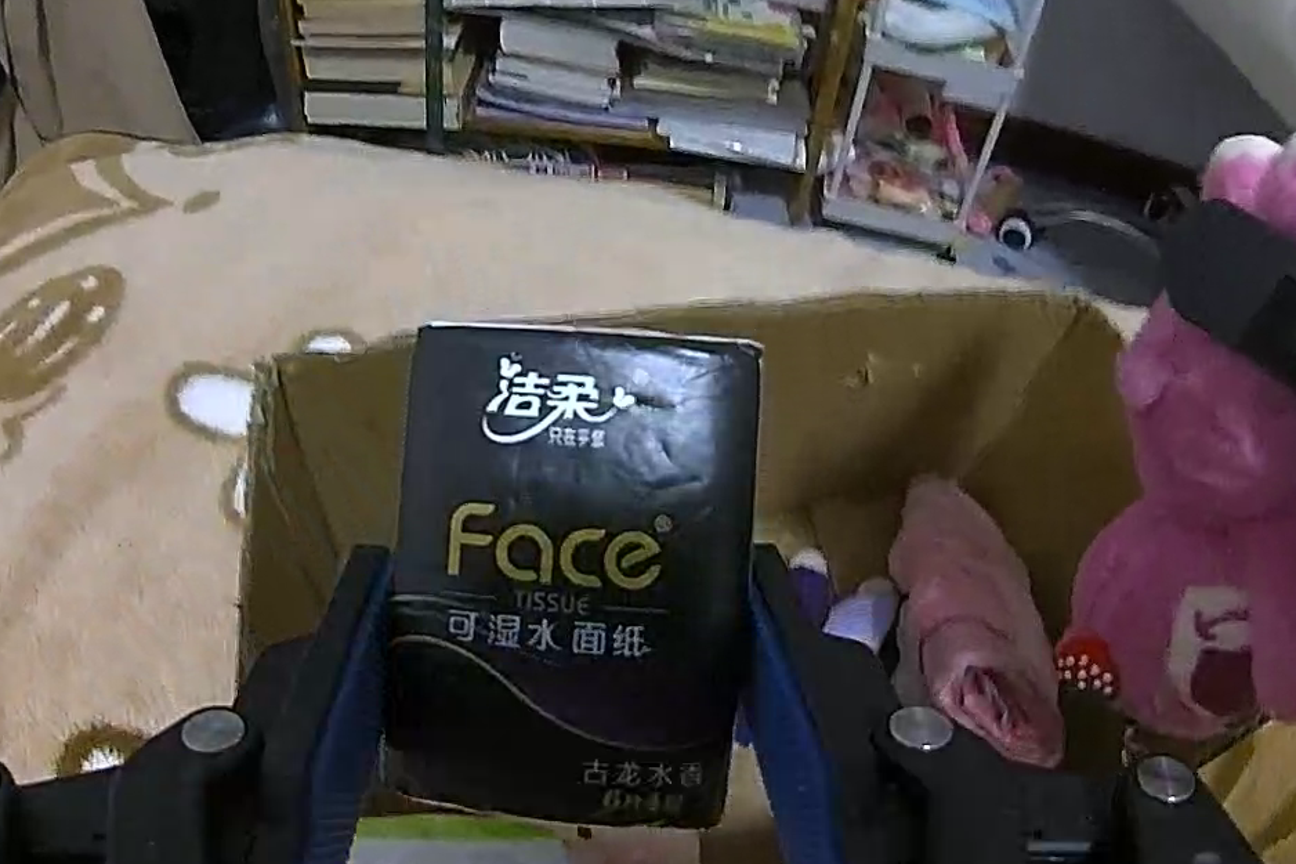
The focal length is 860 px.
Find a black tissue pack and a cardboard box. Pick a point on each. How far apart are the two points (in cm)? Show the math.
Black tissue pack: pixel (565, 658), depth ≈ 10.0 cm
Cardboard box: pixel (995, 390), depth ≈ 25.8 cm
Difference in the image plane ≈ 14.5 cm
Depth difference = 25.8 - 10.0 = 15.8 cm
Distance = sqrt(difference in the image plane^2 + depth difference^2) = sqrt(14.5^2 + 15.8^2) = 21.4 cm
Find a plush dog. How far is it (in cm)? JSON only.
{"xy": [1217, 603], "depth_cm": 10.5}
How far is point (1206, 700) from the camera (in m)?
0.11
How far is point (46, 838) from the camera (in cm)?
6.0
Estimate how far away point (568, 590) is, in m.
0.10
